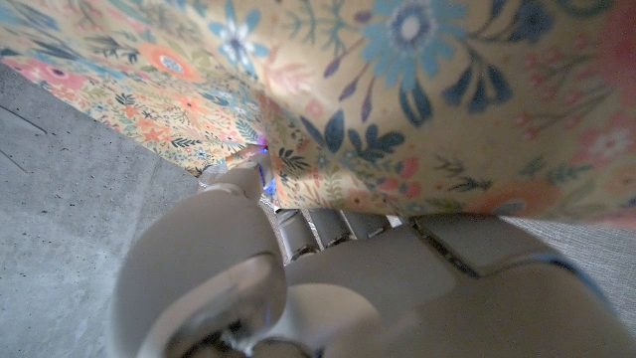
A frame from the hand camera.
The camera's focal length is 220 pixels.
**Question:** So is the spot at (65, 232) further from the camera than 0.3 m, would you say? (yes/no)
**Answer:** Yes.

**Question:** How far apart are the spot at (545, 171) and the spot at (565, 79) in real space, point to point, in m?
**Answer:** approx 0.024 m

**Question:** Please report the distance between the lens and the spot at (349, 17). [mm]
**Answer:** 50 mm or so.

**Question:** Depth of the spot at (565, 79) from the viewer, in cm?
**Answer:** It's 4.7 cm away.

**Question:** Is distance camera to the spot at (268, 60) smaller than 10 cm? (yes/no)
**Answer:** Yes.

